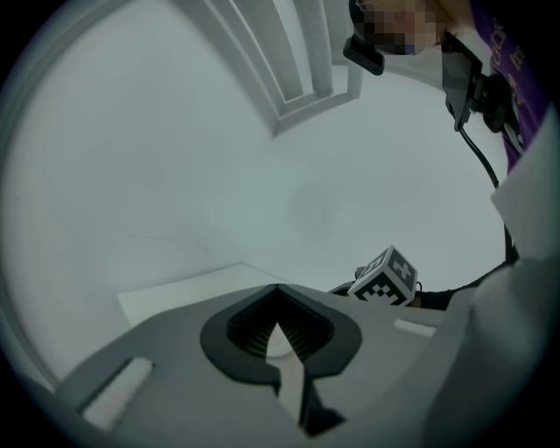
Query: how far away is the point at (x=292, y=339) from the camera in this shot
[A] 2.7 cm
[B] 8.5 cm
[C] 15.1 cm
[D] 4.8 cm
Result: B
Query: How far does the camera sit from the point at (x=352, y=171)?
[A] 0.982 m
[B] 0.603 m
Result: B
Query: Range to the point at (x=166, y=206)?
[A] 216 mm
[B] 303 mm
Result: B
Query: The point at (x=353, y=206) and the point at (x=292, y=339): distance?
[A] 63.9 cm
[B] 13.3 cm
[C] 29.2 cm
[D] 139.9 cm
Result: A
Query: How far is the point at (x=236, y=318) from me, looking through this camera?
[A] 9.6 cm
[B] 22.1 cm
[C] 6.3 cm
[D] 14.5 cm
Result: C
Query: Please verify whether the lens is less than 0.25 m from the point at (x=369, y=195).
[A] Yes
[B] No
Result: B
